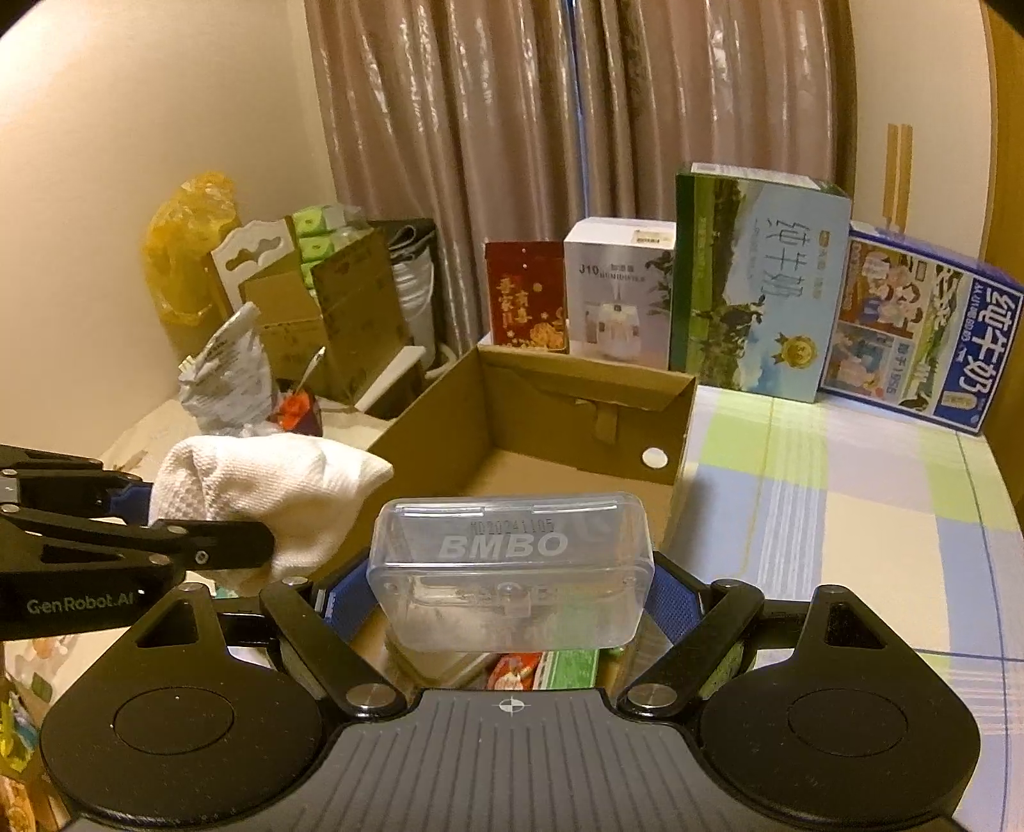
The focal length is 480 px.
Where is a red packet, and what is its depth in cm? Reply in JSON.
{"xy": [524, 272], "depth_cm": 58.9}
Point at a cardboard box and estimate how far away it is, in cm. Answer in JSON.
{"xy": [357, 316], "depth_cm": 120.9}
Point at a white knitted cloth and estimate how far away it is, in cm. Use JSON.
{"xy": [307, 486], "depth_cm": 17.3}
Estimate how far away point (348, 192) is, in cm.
163.4
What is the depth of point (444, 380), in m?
0.409
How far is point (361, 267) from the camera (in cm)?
120.1
